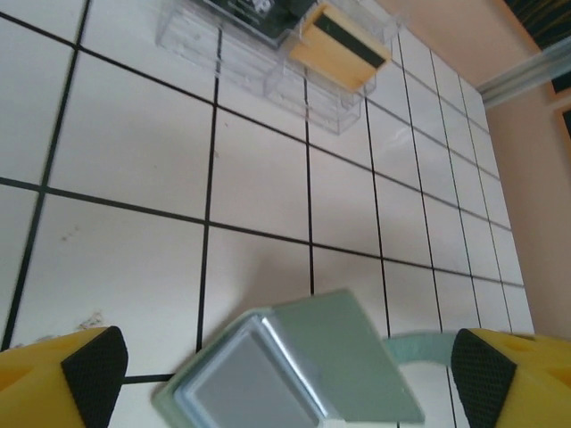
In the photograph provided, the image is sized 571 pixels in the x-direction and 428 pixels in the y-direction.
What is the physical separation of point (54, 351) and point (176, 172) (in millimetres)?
182

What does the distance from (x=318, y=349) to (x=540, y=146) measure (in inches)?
26.60

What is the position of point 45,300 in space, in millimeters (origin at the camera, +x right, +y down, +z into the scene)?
(-123, 44, 180)

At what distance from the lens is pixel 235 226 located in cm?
26.5

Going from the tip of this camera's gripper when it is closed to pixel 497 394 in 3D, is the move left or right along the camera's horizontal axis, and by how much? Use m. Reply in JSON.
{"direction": "right", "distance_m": 0.045}

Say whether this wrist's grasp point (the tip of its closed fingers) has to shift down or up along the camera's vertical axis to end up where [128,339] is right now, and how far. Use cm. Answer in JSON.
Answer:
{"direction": "down", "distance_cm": 3.6}

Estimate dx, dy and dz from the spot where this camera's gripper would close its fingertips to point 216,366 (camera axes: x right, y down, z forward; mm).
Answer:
(-44, 62, 131)

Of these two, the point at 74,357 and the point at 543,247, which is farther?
the point at 543,247

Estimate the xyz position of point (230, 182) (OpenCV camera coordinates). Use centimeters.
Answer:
(-4.1, -2.6, 27.3)

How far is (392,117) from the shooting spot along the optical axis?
1.512 ft

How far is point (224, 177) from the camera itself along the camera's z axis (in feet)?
0.89

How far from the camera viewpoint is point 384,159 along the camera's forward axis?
0.42 m

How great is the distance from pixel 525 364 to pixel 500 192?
0.68 m

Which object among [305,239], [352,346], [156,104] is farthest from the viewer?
[305,239]

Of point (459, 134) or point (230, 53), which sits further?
point (459, 134)

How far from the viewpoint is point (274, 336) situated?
9.94 inches

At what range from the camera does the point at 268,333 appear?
0.25 metres

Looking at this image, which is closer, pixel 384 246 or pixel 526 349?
pixel 526 349

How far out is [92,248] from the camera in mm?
200

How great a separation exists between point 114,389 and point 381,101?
1.466ft

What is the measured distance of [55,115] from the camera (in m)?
0.21

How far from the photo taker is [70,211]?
198 mm

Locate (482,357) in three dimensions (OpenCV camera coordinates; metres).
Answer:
(0.046, 0.033, 0.081)

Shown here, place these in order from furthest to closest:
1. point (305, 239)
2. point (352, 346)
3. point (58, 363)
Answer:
point (305, 239) → point (352, 346) → point (58, 363)

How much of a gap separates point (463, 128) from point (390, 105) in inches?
8.81

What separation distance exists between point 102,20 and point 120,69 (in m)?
0.04

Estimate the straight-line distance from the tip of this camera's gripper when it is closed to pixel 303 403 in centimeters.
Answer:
19.2
